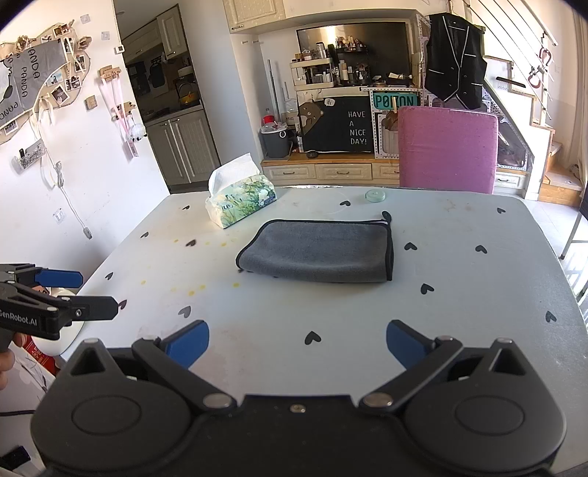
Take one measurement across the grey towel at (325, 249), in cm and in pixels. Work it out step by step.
Actual size ≈ 30.0 cm
Edges: (237, 255), (392, 246)
Size in the image = √((392 - 237)² + (255 - 246)²) = 155 px
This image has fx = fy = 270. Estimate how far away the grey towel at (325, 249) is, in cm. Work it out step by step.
Distance from the camera = focal length × actual size / size in the image = 270 × 30.0 / 155 = 52.3 cm
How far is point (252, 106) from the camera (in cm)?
212.8
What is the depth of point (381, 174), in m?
2.125
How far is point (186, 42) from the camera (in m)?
1.689
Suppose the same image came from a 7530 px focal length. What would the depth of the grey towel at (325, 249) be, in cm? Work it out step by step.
Distance from the camera = focal length × actual size / size in the image = 7530 × 30.0 / 155 = 1457.4 cm
